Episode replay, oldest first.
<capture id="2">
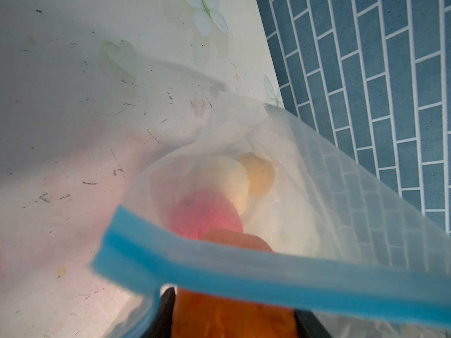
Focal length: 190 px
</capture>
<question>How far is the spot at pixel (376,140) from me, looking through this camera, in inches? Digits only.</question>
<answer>19.3</answer>
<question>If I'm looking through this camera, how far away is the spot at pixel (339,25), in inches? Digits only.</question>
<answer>17.8</answer>
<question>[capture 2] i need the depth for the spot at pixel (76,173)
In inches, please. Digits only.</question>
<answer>6.4</answer>
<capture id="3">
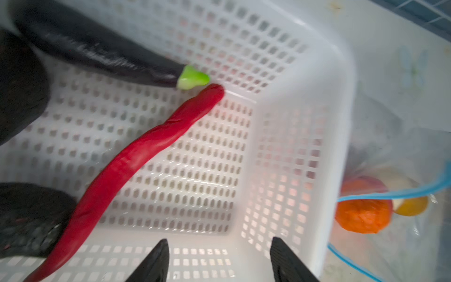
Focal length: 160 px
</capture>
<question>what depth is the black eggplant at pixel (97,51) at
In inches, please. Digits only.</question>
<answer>5.3</answer>
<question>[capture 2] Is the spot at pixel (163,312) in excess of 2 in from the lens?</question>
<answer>Yes</answer>
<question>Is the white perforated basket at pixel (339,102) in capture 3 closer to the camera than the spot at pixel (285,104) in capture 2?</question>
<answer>Yes</answer>
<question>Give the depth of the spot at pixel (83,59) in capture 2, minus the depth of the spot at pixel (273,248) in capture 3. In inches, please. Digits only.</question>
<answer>3.8</answer>
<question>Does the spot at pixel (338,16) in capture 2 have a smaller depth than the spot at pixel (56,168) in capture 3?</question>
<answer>No</answer>
